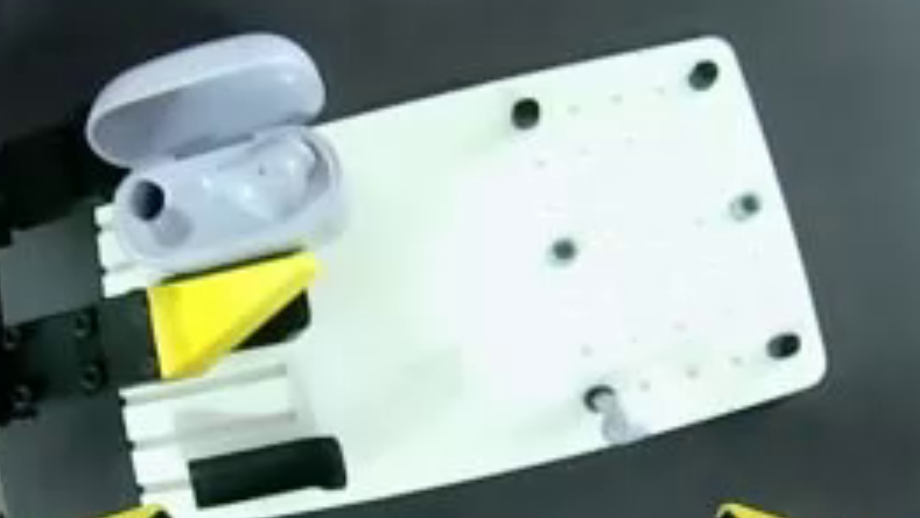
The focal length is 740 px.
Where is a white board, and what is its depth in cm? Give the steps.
Pixel: (460, 341)
Opposite edges: (409, 101), (494, 473)
Apparent span = √((494 − 409)² + (473 − 101)²) = 382 px
Real span ≈ 15.9 cm
Depth = focal length × real span ÷ apparent span = 740 × 15.9 ÷ 382 = 30.8 cm
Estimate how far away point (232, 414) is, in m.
0.295
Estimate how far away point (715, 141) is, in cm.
30.4
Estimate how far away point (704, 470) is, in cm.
28.8
